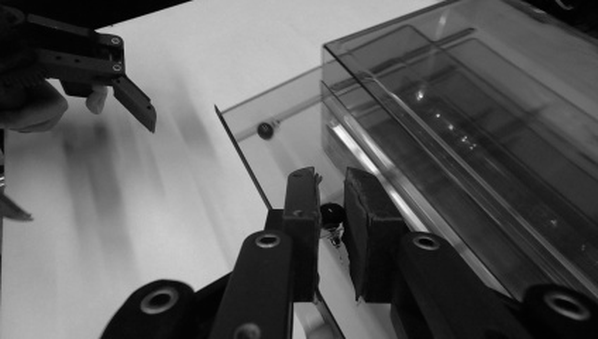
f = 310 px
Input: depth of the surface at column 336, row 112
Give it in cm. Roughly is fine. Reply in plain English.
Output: 20 cm, roughly.
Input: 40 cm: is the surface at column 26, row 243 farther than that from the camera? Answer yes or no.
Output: No
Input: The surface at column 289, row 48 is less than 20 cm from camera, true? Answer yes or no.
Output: No
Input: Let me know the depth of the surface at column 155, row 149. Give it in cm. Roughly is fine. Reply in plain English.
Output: Around 29 cm.
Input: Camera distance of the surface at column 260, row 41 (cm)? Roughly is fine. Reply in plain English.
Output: I'd say 36 cm.
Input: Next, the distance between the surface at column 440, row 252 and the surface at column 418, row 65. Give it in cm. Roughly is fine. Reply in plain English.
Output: It comes to 19 cm.
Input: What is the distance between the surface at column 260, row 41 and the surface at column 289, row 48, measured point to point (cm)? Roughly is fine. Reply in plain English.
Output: Roughly 4 cm.
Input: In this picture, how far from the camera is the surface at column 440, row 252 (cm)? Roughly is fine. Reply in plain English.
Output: Estimated at 7 cm.
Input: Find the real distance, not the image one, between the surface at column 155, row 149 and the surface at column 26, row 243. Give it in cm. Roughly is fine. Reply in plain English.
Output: Just about 12 cm.
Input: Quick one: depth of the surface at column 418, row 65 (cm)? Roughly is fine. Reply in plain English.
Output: The camera is 22 cm from the surface at column 418, row 65.
